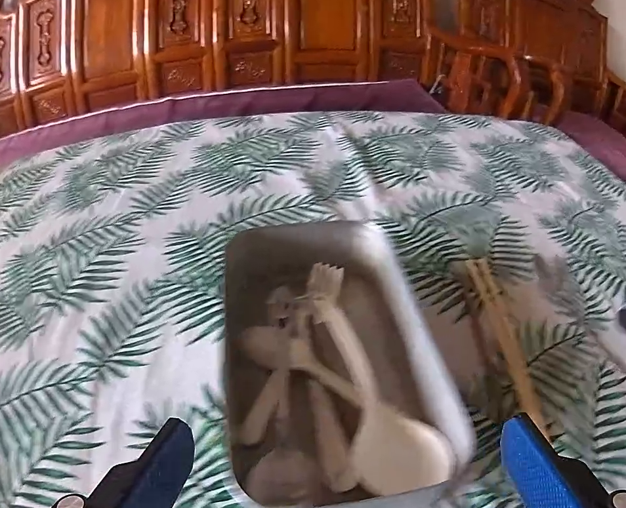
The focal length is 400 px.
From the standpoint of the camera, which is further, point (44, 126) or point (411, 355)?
point (44, 126)

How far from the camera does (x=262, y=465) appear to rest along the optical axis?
21.2cm

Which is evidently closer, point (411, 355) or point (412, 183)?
point (411, 355)

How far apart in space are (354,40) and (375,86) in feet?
0.598

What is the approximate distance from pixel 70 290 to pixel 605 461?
18.56 inches

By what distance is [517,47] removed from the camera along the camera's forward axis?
1210 mm

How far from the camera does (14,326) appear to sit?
11.73 inches

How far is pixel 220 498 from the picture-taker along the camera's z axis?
0.198 m

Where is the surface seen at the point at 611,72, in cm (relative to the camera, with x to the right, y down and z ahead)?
(118.5, -81.1, 120.7)

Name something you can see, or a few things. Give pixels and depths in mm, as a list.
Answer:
- grey rectangular tray (418, 322): 240 mm

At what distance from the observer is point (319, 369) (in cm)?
25.5

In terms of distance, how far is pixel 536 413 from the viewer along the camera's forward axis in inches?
9.26

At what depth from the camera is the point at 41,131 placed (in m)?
1.048

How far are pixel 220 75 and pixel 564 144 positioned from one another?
1.001 m

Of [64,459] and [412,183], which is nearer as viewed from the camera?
[64,459]

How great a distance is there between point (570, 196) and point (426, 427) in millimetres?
448

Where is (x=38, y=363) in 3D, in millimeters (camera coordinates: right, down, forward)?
(-229, 80, 268)

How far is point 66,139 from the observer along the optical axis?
0.953 m
